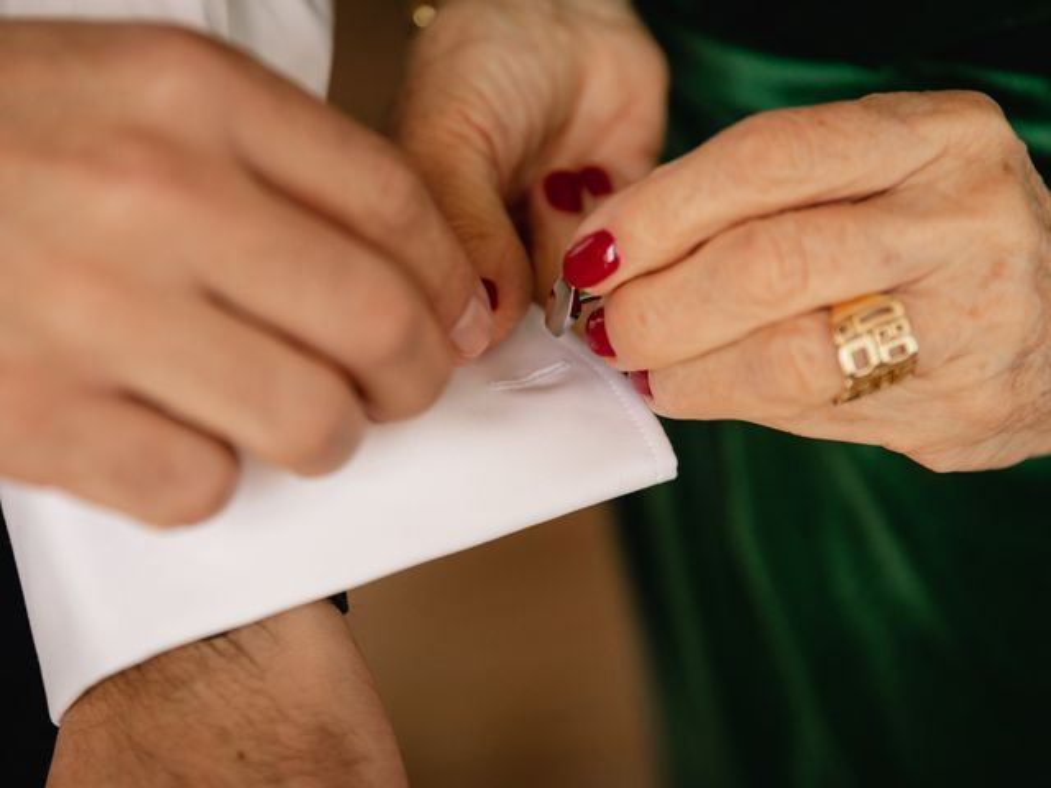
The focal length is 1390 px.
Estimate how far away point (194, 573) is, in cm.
25.0
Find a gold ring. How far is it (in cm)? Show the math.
Pixel: (872, 345)
Edges: (867, 393), (877, 294)
Span in the image = √((877 − 867)² + (393 − 294)²) = 100 px
Actual span ≈ 1.8 cm
Depth = focal length × actual span / span in the image = 1390 × 1.8 / 100 = 25.0 cm
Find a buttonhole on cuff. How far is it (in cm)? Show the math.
Pixel: (534, 378)
Edges: (491, 388), (572, 366)
Span in the image = √((572 − 491)² + (388 − 366)²) = 84 px
Actual span ≈ 1.7 cm
Depth = focal length × actual span / span in the image = 1390 × 1.7 / 84 = 28.1 cm
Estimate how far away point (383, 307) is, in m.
0.207
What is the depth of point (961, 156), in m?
0.257
